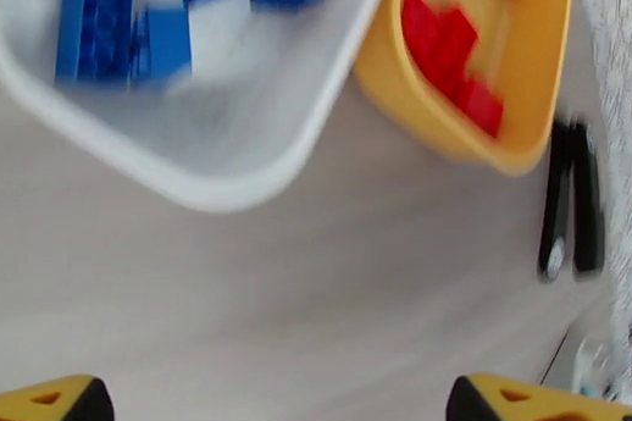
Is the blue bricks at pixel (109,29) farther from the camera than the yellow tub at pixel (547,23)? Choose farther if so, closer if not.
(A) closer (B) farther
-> (A) closer
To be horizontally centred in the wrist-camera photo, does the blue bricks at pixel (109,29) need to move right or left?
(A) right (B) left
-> (A) right
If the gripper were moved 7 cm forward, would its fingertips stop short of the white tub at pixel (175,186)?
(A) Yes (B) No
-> (A) Yes
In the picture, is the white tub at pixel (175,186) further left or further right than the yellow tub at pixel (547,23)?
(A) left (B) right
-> (A) left
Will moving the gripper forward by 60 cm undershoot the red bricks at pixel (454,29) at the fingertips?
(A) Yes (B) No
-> (B) No
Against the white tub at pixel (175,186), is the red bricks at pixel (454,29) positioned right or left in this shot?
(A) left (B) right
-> (B) right
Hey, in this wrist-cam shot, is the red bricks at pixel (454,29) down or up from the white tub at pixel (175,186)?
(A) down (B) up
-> (B) up
